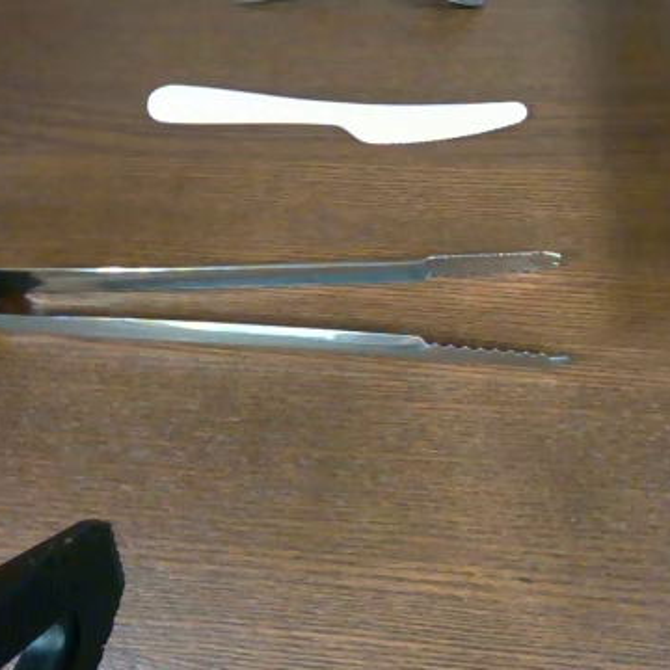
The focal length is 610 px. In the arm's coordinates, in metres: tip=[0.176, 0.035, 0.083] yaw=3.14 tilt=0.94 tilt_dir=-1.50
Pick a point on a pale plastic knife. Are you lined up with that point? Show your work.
Pale plastic knife: at (384, 123)
Spot straight below the gripper: (436, 596)
Gap right in the image ≈ -0.021 m
Gap up in the image ≈ 0.192 m
Image right, in the arm's axes = (cos(yaw), sin(yaw)) = (cos(3.14), sin(3.14)) = (-1.000, 0.002)
Image up, in the arm's axes = (-sin(yaw), cos(yaw)) = (-0.002, -1.000)
Move = gap right × image right + gap up × image up = -0.021 × (-1.000, 0.002) + 0.192 × (-0.002, -1.000) = (0.021, -0.192) m
Target = tip + move = (0.176, 0.035) + (0.021, -0.192) = (0.197, -0.157) m
Distance to move = √(0.021² + (-0.192)²) = 0.193 m
Lined up (within 0.02 m)? 0.193 ≥ 0.02, so no
